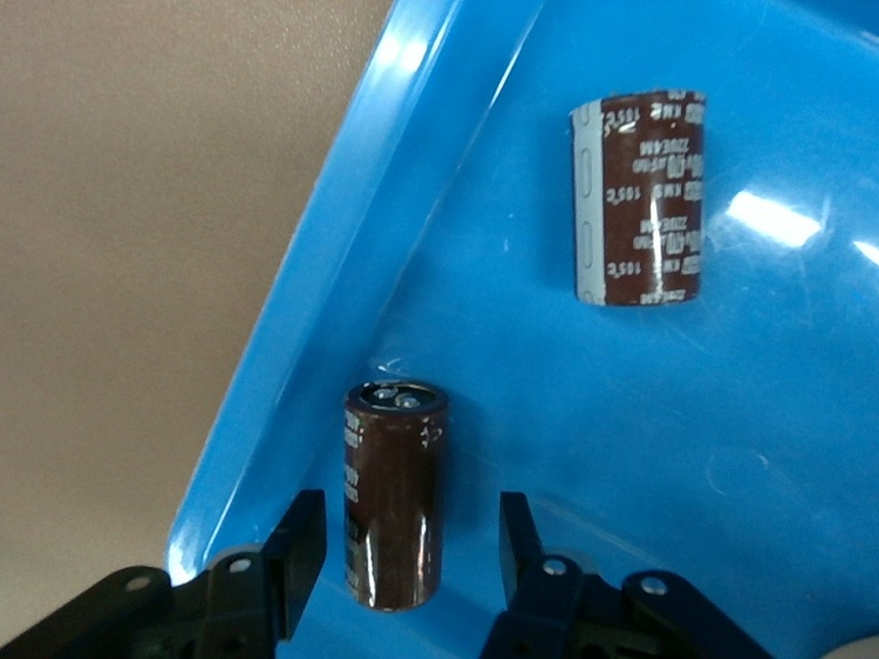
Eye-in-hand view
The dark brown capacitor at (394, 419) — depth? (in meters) 0.138 meters.
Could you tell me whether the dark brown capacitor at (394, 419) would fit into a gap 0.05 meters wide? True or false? True.
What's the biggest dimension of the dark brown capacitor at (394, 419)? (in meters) 0.065 meters.
